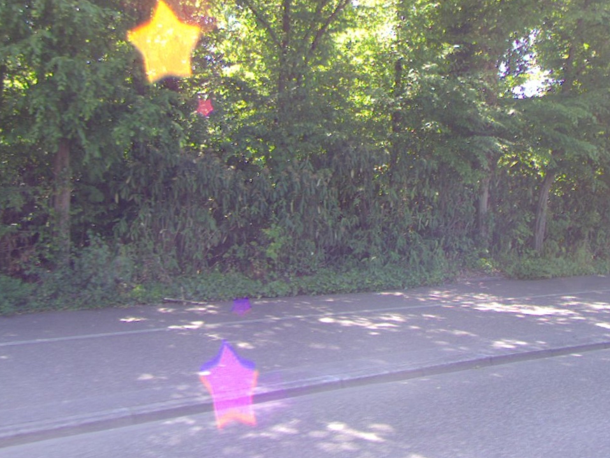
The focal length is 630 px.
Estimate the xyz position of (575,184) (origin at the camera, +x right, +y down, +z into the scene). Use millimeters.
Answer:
(6883, -1139, 17189)

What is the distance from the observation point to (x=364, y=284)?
37.0ft

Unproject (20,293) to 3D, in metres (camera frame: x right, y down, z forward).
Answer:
(-3.90, 0.85, 8.23)

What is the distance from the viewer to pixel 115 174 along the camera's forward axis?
1142 cm

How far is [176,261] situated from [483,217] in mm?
8160

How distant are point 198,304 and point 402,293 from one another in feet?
11.9

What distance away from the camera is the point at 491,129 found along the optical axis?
15.4 meters

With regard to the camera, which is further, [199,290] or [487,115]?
[487,115]

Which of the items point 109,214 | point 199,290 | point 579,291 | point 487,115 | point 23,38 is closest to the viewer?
point 23,38

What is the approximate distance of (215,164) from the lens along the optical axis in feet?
34.6

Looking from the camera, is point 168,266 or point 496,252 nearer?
point 168,266

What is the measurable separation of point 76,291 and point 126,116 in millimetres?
2585

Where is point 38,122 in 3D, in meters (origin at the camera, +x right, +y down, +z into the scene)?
(-3.59, -1.37, 8.05)

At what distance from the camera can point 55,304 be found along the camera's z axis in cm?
813

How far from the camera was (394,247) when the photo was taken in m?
14.0

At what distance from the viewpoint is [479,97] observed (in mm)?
15033

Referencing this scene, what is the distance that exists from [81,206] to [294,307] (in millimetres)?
4973

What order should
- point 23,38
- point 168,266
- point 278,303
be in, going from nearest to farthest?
point 23,38
point 278,303
point 168,266

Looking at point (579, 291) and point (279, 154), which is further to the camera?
point (279, 154)

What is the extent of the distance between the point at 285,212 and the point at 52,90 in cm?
457

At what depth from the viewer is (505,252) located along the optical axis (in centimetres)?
1478

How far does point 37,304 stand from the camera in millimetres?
8061

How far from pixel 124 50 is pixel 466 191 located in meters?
10.8
